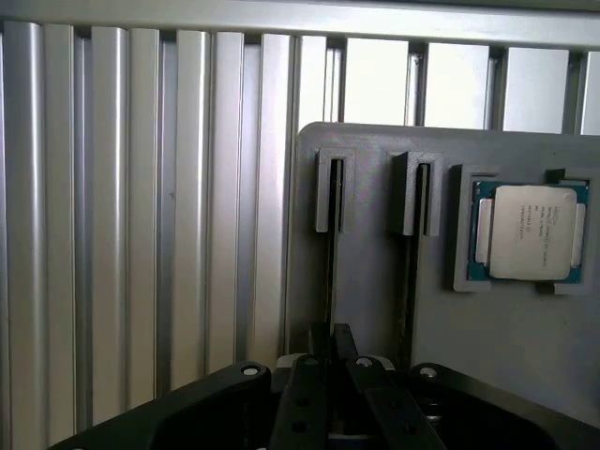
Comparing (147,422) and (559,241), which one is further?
(559,241)

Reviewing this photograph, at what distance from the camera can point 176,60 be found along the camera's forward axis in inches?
7.01

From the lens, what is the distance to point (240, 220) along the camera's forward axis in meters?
0.183

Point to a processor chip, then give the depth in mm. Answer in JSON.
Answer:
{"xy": [531, 231], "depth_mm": 162}

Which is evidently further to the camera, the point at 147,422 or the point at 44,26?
the point at 44,26

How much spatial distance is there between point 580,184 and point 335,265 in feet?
0.387

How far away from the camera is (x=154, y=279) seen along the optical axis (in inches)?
7.19

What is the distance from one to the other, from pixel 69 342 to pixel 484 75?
0.244 meters

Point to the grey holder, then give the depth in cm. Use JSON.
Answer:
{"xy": [375, 281], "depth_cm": 17.7}

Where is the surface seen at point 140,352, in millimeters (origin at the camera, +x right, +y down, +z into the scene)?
(-80, 62, 184)

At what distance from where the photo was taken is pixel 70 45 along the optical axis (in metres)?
0.174

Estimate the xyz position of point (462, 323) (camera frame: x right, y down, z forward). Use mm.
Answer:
(79, 46, 178)

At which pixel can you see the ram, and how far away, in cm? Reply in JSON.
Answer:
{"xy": [331, 272], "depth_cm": 16.7}

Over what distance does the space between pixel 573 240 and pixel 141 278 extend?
203 mm

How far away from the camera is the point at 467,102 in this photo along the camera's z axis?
0.588 feet

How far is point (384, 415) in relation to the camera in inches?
3.07

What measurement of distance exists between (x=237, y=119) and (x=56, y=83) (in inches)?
3.48

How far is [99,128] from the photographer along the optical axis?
0.581ft

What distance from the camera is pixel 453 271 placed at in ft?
0.552
